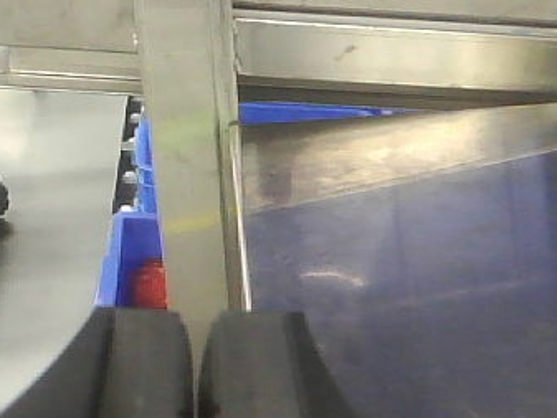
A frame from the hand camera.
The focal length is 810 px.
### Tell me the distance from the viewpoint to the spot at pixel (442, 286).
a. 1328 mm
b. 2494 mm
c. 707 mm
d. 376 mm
d

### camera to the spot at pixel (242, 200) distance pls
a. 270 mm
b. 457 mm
b

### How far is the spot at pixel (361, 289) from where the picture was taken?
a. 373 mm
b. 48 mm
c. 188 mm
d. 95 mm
a

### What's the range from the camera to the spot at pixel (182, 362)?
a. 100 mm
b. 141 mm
a

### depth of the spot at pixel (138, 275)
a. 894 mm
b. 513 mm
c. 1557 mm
a

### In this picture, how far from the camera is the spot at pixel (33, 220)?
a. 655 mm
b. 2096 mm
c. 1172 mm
b

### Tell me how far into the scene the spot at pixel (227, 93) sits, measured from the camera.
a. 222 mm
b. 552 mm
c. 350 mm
b

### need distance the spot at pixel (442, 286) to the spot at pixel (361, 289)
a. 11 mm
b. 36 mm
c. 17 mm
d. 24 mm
b

